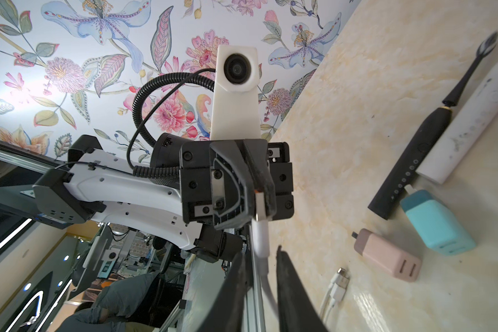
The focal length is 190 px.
Q1. When adding a border on one side to centre the teal adapter, which side gets the border, right or left?
A1. right

Q2. Which side of the frame, right or left, holds the teal adapter?
A2. right

